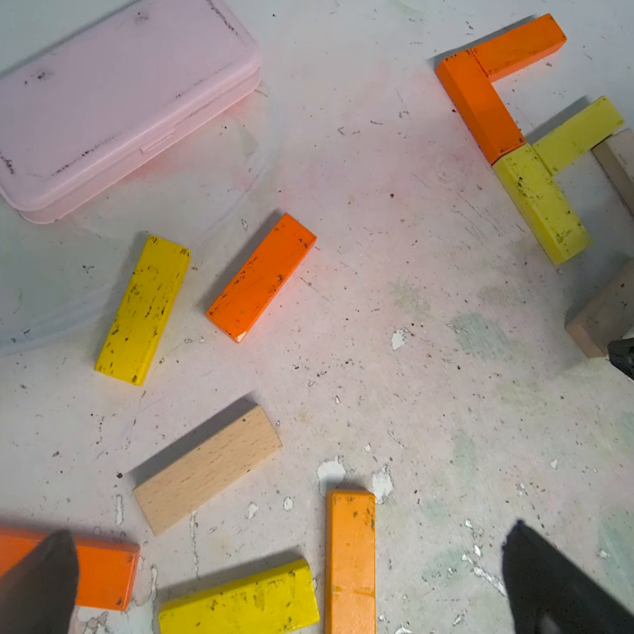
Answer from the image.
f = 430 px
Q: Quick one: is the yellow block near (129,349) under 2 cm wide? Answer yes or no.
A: No.
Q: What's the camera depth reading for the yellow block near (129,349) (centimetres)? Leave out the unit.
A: 27.2
